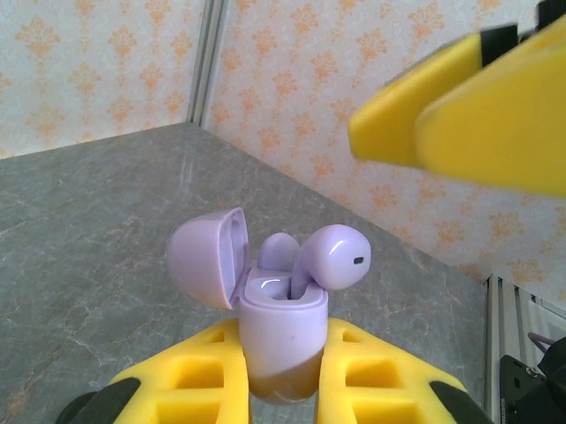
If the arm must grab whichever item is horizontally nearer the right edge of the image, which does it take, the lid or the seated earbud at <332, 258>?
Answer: the seated earbud
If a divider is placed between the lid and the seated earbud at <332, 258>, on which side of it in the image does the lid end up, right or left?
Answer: left
